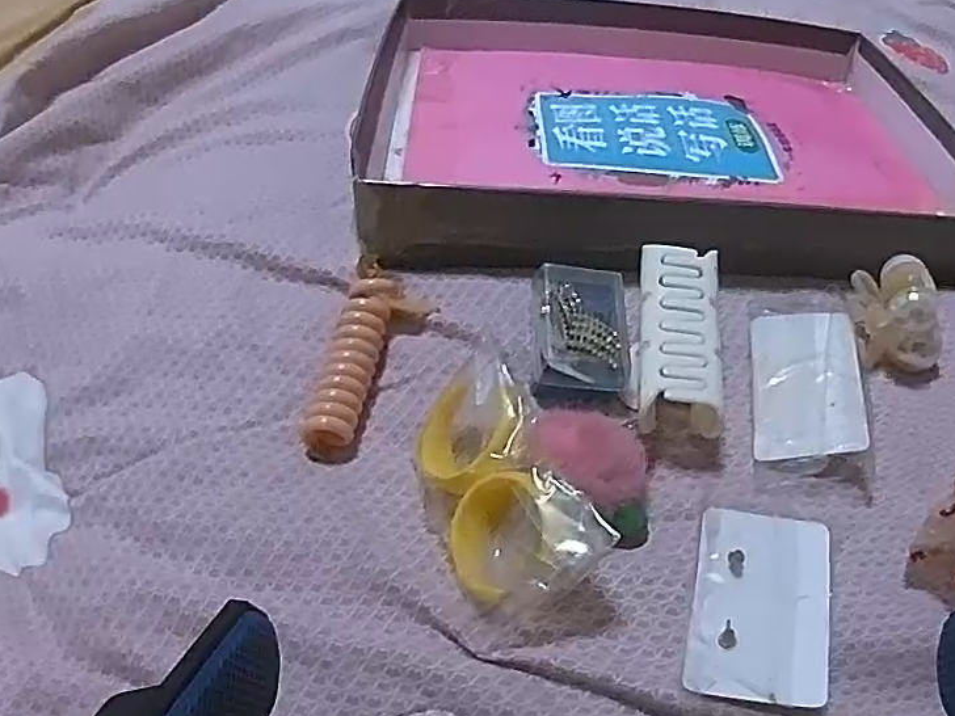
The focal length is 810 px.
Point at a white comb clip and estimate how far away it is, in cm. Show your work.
Location: (677, 331)
Endpoints: (635, 346), (720, 346)
Span in the image = 720 − 635 = 85 px
Real span ≈ 2.8 cm
Distance = focal length × real span ÷ span in the image = 810 × 2.8 ÷ 85 = 26.7 cm
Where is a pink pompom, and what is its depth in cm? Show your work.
Location: (598, 462)
Endpoints: (546, 409), (647, 510)
Span in the image = √((647 − 546)² + (510 − 409)²) = 143 px
Real span ≈ 4.3 cm
Distance = focal length × real span ÷ span in the image = 810 × 4.3 ÷ 143 = 24.4 cm
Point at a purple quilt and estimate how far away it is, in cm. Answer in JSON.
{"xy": [80, 239], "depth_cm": 29.8}
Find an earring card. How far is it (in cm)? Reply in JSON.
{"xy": [762, 613], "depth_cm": 22.0}
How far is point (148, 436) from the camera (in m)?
0.243
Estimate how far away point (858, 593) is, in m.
0.236
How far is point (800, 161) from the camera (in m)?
0.412
